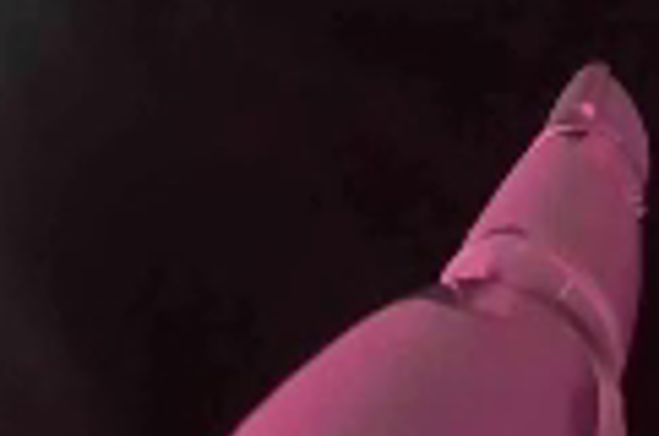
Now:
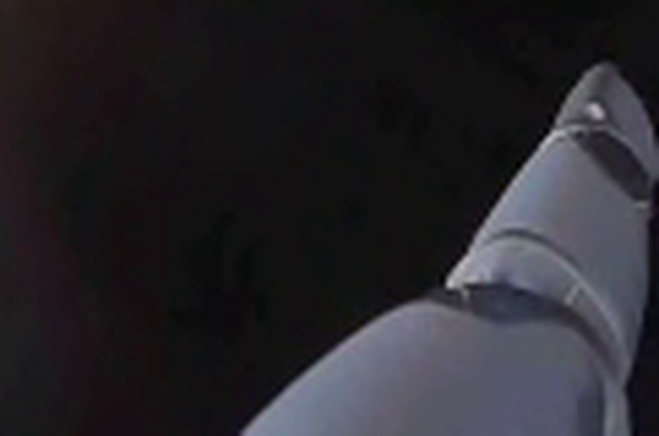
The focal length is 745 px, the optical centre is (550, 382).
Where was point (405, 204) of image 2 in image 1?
[382, 280]
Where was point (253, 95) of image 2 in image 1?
[233, 164]
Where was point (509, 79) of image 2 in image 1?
[487, 154]
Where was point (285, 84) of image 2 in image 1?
[265, 154]
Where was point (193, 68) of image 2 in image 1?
[174, 134]
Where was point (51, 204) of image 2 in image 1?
[32, 265]
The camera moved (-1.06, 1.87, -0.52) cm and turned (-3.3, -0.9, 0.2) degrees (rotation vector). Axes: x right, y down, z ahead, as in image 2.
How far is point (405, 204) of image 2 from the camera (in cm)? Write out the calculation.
Match in image 1: (382, 280)
Lens distortion: too large to triangulate
Depth by eye: about 69.6 cm
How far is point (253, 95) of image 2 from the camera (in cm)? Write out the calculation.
Match in image 1: (233, 164)
Lens distortion: too large to triangulate
Depth by eye: about 78.0 cm
